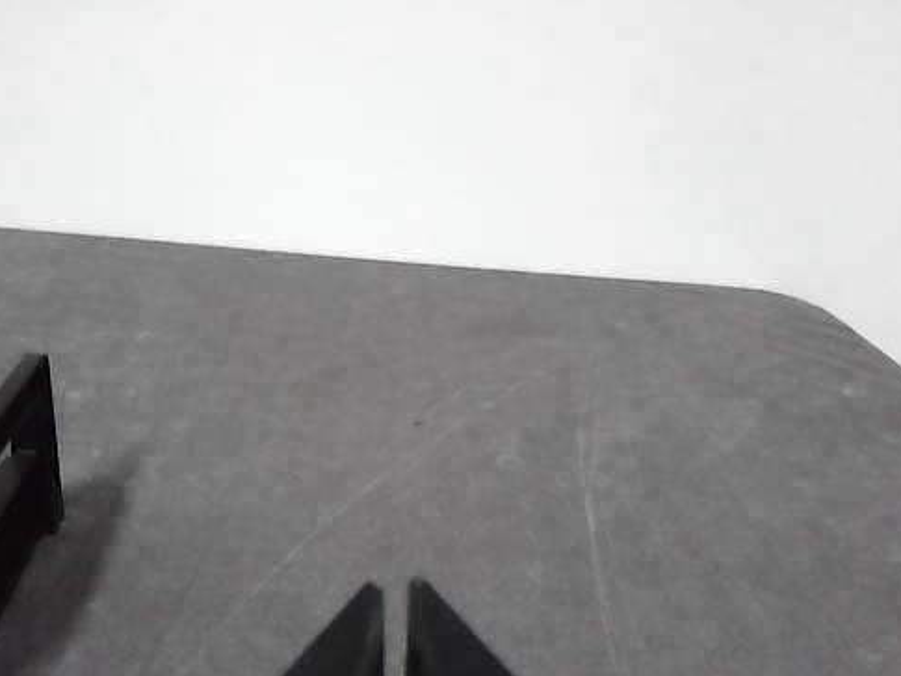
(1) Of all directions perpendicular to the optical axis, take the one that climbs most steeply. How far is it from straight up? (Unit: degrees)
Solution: ~22 degrees
